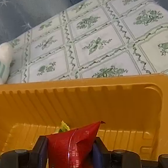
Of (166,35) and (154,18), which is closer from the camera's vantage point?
(166,35)

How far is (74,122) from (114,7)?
274 mm

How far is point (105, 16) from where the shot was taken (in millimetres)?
424

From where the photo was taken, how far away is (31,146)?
11.48 inches

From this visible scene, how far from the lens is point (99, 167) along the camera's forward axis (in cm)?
9.9

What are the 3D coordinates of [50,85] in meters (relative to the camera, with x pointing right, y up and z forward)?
(-0.039, -0.002, 0.250)

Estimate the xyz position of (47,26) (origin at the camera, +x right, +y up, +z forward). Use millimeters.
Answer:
(-88, 142, 520)

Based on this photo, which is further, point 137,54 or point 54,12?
point 54,12

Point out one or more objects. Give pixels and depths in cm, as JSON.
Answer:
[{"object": "red packet", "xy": [76, 159], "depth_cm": 12.0}]

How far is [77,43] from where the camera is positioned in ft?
1.347

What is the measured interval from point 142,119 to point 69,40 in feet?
0.840

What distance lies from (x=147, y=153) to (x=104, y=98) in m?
0.075

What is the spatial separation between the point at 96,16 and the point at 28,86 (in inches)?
9.70

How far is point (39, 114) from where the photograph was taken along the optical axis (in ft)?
0.952

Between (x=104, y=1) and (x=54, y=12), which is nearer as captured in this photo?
(x=104, y=1)

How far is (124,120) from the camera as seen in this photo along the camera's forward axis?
236mm

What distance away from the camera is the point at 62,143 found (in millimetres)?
127

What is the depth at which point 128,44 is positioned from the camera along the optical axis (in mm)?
340
